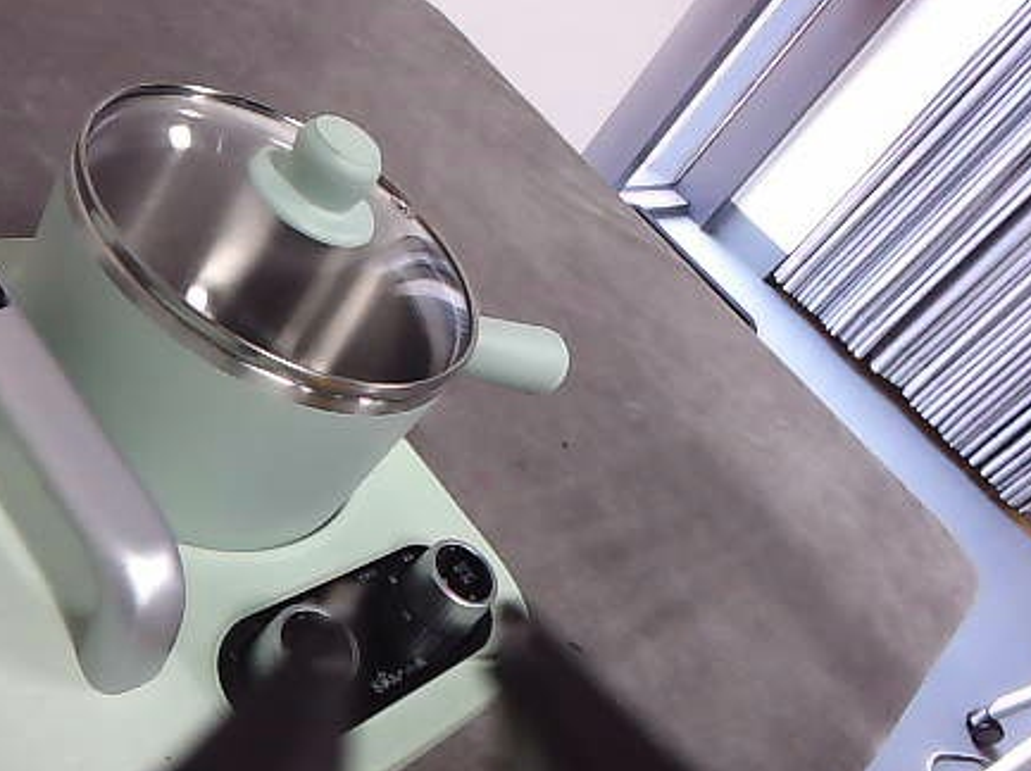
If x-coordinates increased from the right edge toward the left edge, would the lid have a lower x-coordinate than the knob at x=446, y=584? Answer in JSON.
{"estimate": "no"}
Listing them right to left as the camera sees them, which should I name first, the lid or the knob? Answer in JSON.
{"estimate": "the knob"}
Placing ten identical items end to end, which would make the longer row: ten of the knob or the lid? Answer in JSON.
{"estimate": "the lid"}
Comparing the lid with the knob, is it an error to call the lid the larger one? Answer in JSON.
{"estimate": "no"}
